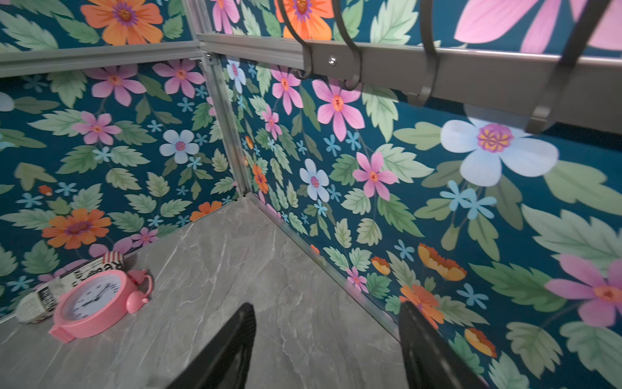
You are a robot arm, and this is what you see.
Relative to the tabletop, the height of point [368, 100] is 35 cm.
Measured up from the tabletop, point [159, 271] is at 0 cm.
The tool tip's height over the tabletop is 33 cm.
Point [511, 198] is 30 cm above the tabletop.
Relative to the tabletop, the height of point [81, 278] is 3 cm.
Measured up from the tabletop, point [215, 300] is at 0 cm.
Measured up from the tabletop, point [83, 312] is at 3 cm.
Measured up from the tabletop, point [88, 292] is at 3 cm.
